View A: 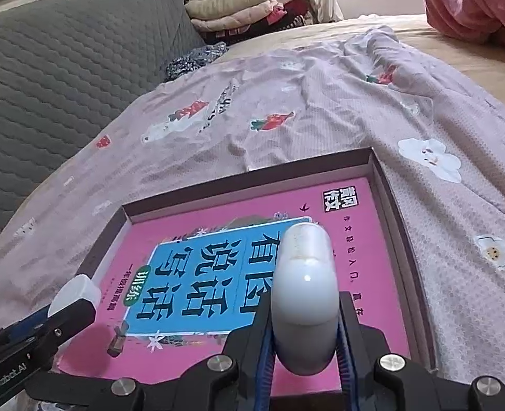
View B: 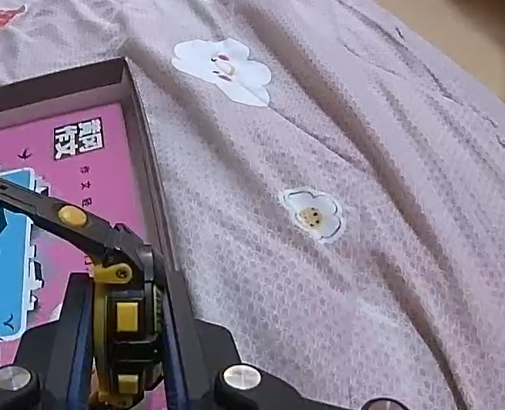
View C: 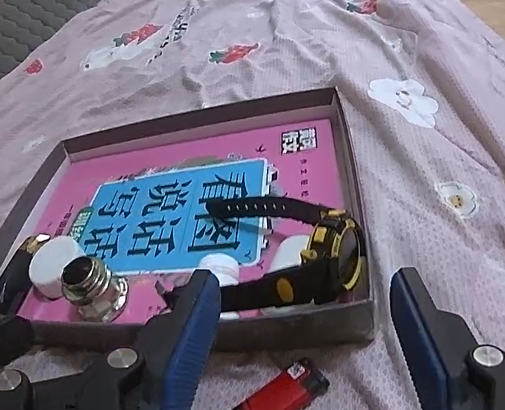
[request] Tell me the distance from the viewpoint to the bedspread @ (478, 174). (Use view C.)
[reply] 0.279 m
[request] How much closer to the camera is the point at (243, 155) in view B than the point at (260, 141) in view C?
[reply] 0.112 m
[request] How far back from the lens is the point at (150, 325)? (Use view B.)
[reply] 0.101 m
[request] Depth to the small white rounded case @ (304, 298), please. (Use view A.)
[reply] 0.087 m
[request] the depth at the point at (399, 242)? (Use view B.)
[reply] 0.228 m
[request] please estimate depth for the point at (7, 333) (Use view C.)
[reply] 0.157 m
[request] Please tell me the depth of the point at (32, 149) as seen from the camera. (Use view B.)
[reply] 0.266 m
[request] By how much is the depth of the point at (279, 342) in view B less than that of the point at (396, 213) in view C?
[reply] 0.076 m
